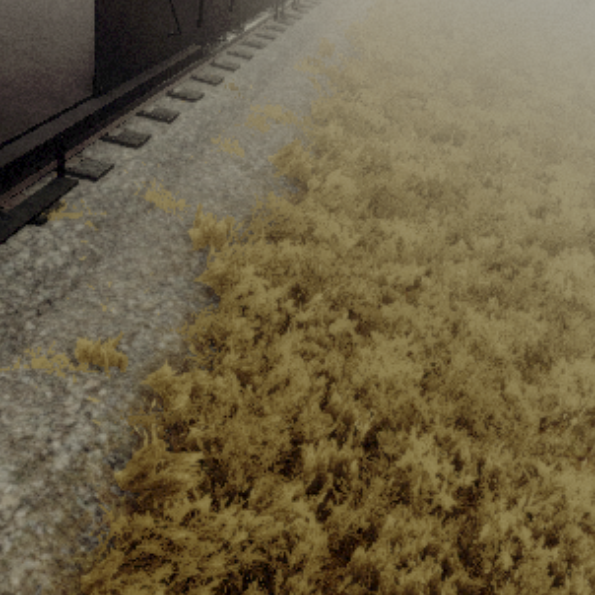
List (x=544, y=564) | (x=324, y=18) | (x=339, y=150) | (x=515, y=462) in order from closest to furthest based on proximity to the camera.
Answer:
(x=544, y=564)
(x=515, y=462)
(x=339, y=150)
(x=324, y=18)

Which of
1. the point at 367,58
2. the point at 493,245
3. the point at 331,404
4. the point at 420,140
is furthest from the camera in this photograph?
the point at 367,58

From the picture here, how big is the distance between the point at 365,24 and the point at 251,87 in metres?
9.99

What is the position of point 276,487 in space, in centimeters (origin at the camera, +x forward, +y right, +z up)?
(448, -10, -128)

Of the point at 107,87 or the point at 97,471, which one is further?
the point at 107,87

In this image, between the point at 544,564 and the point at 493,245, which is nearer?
the point at 544,564

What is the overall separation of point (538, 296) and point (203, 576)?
4.87 m

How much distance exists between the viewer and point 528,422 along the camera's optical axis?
5.00 metres

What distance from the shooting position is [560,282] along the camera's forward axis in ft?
23.2

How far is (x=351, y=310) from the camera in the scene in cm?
666

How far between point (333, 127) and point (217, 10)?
9.26 feet

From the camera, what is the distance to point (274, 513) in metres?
4.32

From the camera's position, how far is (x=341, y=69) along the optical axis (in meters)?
14.0

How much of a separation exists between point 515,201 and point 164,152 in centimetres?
473

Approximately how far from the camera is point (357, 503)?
4569mm

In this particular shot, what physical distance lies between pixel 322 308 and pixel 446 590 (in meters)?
2.89

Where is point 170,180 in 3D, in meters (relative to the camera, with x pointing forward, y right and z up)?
(7.53, -1.39, 1.37)

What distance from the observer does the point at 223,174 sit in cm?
797

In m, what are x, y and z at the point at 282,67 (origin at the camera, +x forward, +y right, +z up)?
(12.56, -0.23, 4.62)

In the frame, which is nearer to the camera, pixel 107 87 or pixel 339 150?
pixel 107 87

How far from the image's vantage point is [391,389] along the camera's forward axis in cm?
555

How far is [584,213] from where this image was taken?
8.91 metres

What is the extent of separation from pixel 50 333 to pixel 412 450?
284 cm
